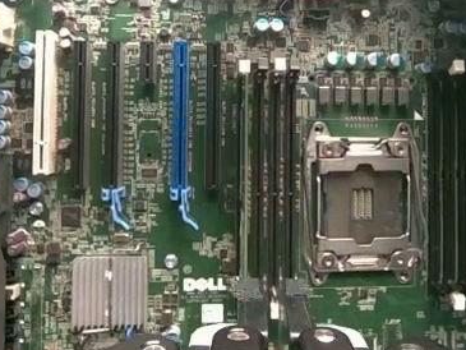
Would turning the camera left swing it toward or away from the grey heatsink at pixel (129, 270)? toward
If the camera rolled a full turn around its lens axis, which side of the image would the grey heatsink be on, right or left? left
